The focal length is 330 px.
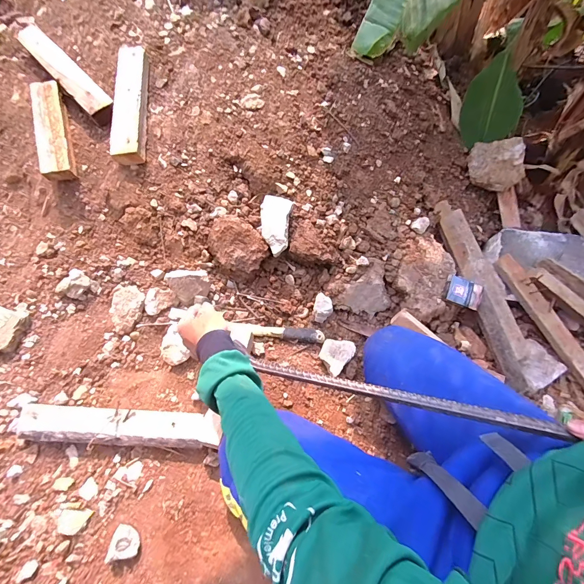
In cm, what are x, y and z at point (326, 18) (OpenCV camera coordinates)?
(8.7, -69.1, 80.8)

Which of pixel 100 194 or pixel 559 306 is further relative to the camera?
pixel 559 306

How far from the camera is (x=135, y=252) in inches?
27.28

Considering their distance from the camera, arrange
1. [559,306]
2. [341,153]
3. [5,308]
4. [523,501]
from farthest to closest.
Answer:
[559,306], [341,153], [5,308], [523,501]

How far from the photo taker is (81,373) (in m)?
0.610

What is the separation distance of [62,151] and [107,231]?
18.6 cm

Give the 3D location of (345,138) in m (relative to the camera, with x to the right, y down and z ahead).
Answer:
(0.122, -0.357, 0.759)

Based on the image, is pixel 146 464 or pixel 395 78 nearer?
pixel 146 464

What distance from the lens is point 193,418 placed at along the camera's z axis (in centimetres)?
57.7

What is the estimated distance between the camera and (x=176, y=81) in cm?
75.6

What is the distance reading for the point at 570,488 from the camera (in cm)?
30.9

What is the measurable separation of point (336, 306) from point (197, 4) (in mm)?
829

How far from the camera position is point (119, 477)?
1.824ft

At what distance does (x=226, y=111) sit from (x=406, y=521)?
2.615ft

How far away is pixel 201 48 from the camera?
77.8cm

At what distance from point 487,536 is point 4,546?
65.6 centimetres

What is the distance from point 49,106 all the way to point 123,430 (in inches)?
27.49

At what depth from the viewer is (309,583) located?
0.239 meters

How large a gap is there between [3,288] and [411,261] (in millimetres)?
876

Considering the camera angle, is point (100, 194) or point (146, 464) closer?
point (146, 464)

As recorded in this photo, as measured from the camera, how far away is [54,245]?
0.680 metres

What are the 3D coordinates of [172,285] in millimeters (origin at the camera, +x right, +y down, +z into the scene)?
(-237, -13, 650)

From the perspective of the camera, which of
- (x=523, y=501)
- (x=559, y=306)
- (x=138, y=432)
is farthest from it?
(x=559, y=306)
